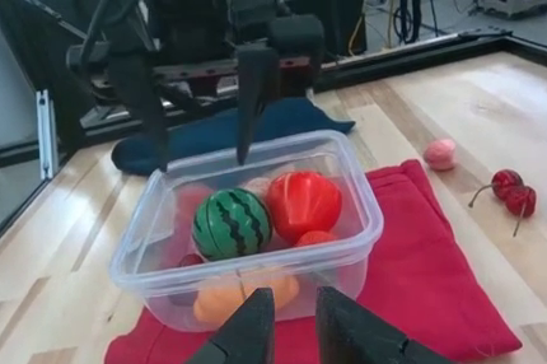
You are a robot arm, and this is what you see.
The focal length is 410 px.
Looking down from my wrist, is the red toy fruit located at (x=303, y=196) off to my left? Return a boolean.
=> False
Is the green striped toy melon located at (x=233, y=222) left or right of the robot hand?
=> Left
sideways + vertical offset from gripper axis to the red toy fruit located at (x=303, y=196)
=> Right: 2.6 cm and down: 3.0 cm
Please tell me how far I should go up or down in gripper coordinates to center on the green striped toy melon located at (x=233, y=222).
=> Down: 4.3 cm
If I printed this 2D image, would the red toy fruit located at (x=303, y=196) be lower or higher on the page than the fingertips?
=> Higher
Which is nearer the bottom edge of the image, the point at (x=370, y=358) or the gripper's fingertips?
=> The point at (x=370, y=358)
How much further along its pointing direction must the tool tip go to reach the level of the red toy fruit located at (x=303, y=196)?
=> 20.8 cm
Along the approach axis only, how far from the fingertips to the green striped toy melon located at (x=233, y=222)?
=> 18.6 cm
